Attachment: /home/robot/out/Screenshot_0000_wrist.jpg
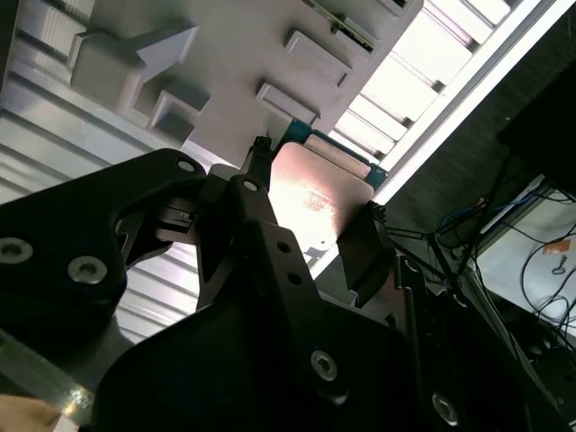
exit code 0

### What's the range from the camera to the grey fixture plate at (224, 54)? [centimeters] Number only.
29.6

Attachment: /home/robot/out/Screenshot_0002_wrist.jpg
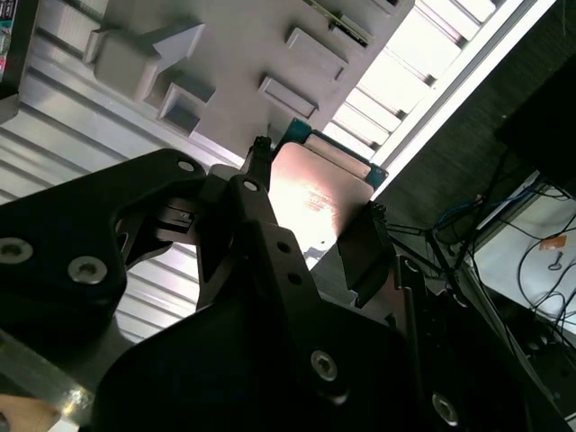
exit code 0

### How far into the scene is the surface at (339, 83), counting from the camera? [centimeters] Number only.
32.8

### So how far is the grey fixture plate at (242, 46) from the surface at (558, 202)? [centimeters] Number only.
131.9

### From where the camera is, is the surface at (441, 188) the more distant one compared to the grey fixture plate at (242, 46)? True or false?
true

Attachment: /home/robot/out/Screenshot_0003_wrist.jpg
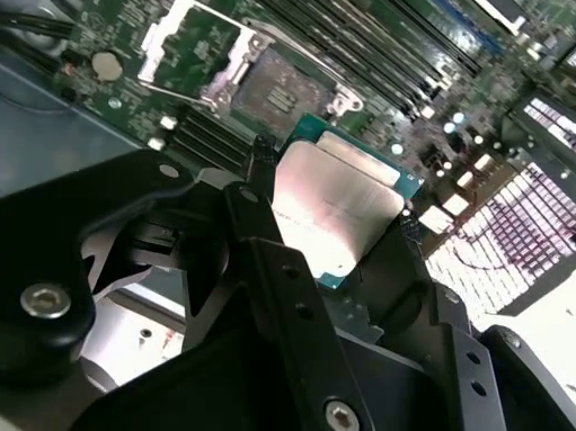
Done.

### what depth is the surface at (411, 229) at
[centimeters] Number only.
14.4

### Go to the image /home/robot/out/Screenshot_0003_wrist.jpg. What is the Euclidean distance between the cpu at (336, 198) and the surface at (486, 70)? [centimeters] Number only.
23.3

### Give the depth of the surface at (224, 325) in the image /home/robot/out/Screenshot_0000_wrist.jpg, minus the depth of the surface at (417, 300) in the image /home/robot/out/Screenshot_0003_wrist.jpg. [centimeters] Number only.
-5.0

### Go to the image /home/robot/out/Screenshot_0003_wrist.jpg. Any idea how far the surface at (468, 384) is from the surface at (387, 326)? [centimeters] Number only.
4.7

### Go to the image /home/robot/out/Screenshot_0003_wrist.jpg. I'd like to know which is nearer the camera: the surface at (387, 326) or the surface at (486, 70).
surface at (387, 326)

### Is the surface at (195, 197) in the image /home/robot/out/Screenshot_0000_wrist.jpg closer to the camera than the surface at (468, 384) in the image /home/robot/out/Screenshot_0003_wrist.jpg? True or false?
false

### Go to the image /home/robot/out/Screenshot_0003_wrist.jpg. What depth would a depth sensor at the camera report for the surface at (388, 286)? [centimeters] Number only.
13.5

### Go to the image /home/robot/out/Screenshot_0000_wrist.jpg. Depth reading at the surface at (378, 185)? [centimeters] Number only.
14.0

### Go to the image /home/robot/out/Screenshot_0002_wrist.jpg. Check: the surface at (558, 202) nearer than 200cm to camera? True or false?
true

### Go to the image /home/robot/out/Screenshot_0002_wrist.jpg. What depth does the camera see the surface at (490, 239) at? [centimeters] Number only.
130.2

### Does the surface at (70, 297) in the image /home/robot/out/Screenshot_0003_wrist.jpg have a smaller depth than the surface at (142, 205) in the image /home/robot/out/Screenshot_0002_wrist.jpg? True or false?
true

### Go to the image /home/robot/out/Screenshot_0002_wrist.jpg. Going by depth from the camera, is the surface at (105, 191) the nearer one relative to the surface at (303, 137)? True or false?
true

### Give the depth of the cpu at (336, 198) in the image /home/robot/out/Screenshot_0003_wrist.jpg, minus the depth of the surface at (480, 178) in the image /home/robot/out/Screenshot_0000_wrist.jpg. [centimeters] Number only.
-116.0

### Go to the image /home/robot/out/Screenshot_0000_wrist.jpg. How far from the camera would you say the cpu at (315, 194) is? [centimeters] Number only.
14.1

